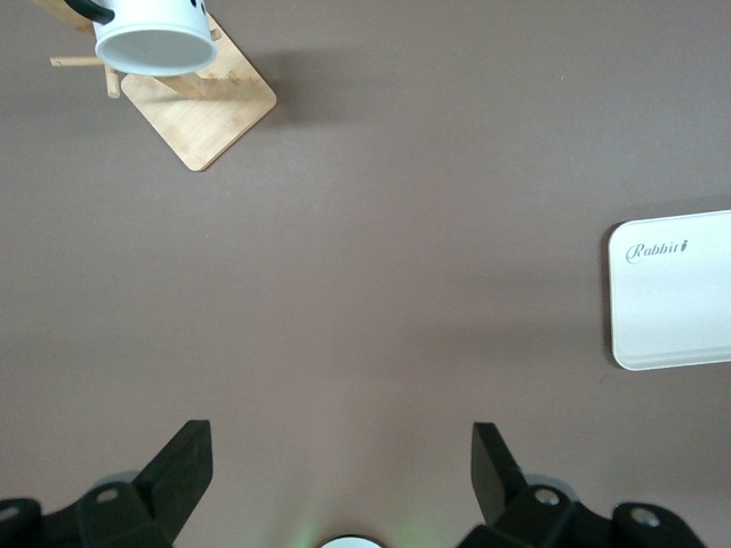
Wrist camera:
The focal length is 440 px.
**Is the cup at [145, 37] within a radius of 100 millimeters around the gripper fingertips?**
nope

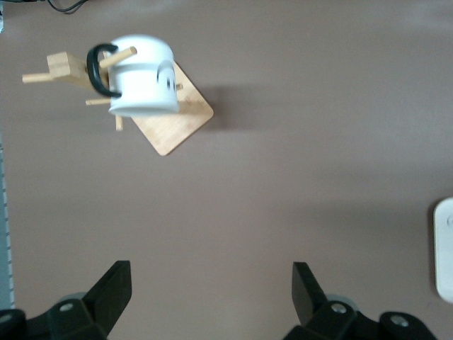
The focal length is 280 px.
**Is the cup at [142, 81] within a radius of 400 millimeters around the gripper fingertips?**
yep

